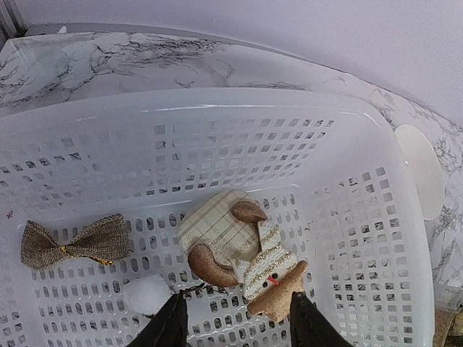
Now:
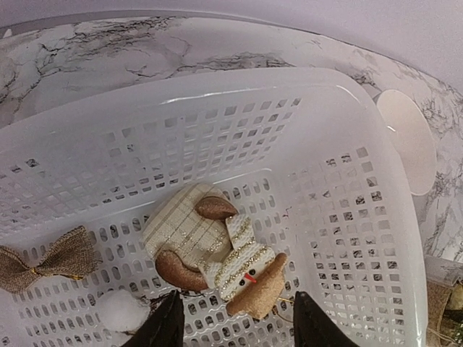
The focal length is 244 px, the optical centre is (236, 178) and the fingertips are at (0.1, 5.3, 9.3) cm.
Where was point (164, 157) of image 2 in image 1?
[204, 159]
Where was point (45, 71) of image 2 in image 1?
[99, 70]
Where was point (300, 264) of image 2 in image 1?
[317, 275]
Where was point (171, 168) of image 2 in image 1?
[209, 171]
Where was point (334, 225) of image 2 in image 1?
[352, 237]
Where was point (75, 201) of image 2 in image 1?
[116, 188]
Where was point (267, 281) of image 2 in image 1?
[287, 285]
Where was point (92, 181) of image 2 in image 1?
[135, 172]
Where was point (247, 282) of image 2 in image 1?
[269, 284]
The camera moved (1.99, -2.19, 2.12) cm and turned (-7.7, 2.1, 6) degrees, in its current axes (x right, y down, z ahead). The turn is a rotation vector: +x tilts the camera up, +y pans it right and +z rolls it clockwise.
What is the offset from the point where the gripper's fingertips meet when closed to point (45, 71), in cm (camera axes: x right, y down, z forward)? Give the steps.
In image 1: (99, 70)
Lens distortion: too large to triangulate
Depth by eye ~ 17.4 cm
Right of the camera ~ -18.8 cm
Down from the camera ~ -10.6 cm
From the fingertips = (right, down, depth) - fingertips = (-18.8, -10.6, 17.4) - (0.1, 5.3, 9.3) = (-18.9, -15.9, 8.1) cm
Between the fingers? no
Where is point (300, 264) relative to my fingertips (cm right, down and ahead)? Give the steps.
In image 1: (317, 275)
Lens distortion: too large to triangulate
Depth by eye ~ 21.2 cm
Right of the camera ~ 6.0 cm
Down from the camera ~ 8.0 cm
From the fingertips = (right, down, depth) - fingertips = (6.0, 8.0, 21.2) - (0.1, 5.3, 9.3) = (5.9, 2.7, 11.9) cm
Between the fingers? no
